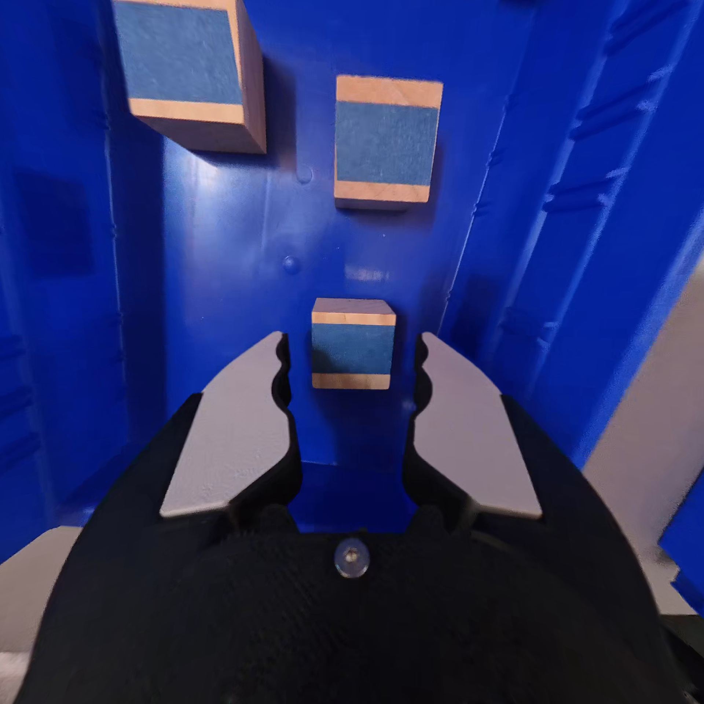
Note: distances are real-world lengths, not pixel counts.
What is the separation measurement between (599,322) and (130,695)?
0.125 m

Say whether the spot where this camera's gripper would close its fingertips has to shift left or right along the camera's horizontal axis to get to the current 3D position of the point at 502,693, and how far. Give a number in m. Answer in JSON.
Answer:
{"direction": "right", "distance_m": 0.019}

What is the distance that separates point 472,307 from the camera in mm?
149

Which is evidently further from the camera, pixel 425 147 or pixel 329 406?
pixel 329 406

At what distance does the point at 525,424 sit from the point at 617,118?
9.7 centimetres

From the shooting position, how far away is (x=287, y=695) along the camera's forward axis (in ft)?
0.122

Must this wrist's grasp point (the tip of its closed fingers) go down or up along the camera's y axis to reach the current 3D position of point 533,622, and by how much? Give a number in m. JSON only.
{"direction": "down", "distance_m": 0.047}

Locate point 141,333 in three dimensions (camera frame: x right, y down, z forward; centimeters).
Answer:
(-12.2, -1.0, 17.1)

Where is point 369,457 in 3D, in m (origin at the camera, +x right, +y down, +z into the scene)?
(0.012, 0.075, 0.210)

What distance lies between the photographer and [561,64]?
4.46 inches

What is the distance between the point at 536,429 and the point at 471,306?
86mm

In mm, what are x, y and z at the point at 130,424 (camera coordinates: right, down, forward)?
(-142, 46, 189)

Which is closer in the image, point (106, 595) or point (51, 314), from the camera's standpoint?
point (106, 595)

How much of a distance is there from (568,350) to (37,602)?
0.418m

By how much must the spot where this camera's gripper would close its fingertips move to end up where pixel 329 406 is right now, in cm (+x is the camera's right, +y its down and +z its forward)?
(-1.5, 4.3, 5.0)

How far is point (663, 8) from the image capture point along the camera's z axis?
0.081 m

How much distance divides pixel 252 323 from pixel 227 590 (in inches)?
5.63

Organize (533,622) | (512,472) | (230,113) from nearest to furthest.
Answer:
(533,622), (512,472), (230,113)

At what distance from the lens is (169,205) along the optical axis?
5.88 inches

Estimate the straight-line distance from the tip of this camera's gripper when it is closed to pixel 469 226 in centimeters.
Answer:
8.9

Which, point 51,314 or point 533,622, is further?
point 51,314

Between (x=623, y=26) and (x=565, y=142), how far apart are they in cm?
3.0

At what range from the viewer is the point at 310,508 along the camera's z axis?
6.96 inches

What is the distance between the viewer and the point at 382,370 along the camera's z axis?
144 mm

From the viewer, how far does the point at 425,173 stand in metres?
0.116

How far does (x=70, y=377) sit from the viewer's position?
0.143 meters

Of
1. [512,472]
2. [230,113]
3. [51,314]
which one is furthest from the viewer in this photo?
[51,314]
